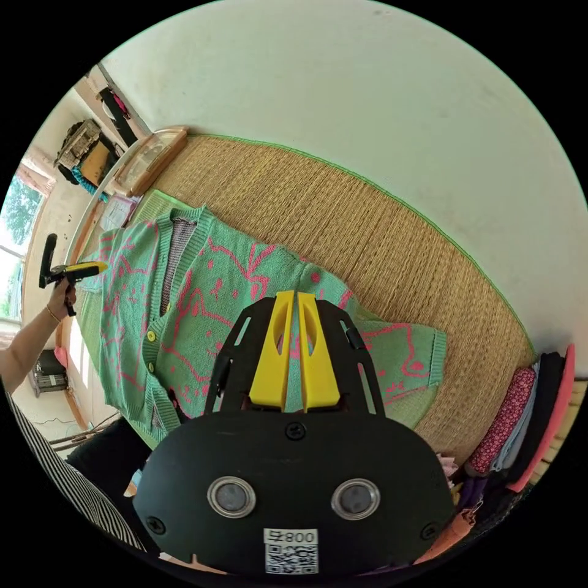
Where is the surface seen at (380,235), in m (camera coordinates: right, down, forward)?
(0.199, -0.148, 0.361)

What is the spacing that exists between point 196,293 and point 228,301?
87 millimetres

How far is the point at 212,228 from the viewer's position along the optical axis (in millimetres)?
366

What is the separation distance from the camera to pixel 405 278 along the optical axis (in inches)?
13.67

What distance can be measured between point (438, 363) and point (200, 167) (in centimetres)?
90.3

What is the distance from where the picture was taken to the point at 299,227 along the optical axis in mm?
376

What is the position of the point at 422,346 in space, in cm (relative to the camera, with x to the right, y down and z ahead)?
(28.1, 10.6, 31.2)

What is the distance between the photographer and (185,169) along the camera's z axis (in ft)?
1.435

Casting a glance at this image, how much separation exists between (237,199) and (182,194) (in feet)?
0.741

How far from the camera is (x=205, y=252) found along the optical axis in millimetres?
360

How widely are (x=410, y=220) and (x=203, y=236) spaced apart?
52.7 cm

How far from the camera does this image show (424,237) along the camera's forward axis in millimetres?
354

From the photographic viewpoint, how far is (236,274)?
352mm

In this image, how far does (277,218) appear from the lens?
382 millimetres

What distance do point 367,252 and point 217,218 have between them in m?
0.371

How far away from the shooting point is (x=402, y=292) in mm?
345

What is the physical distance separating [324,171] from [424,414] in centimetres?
69.6

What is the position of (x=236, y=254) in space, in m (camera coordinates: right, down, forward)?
(-0.130, -0.095, 0.353)
